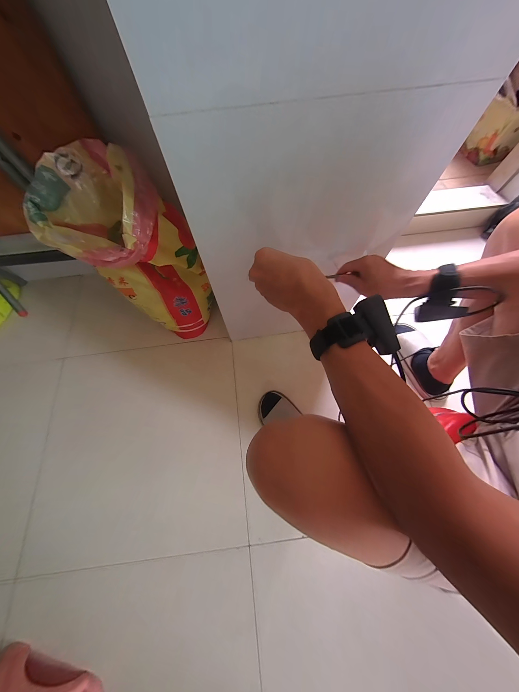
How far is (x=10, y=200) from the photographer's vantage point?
62.0 cm

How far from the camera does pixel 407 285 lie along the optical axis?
382mm

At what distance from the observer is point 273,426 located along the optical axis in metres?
0.24

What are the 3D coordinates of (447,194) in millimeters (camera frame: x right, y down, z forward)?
(748, -602, 875)

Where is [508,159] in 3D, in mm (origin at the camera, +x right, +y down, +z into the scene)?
(925, -692, 819)

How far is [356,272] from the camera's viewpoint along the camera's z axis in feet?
1.44

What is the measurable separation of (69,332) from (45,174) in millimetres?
577

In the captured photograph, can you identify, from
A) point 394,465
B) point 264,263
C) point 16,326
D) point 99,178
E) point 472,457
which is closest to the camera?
point 394,465

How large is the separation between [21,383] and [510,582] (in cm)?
116.1

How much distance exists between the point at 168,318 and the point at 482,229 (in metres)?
1.32

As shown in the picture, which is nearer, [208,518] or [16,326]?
[208,518]

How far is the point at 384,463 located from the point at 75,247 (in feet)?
1.86

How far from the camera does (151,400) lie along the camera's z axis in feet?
2.53

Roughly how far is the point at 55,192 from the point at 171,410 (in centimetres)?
63.3

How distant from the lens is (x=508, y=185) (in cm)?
84.9

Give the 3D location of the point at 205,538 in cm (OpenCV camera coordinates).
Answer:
(-14.4, 51.2, 58.7)

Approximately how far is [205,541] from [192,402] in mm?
386

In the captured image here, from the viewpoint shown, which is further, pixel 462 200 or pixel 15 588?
pixel 462 200

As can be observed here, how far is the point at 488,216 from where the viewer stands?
0.89 meters

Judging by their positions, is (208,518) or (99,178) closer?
(99,178)

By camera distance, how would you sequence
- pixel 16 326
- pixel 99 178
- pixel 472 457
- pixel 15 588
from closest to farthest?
pixel 472 457 → pixel 99 178 → pixel 15 588 → pixel 16 326

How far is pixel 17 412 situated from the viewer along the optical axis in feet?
2.42

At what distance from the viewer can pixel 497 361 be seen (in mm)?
398
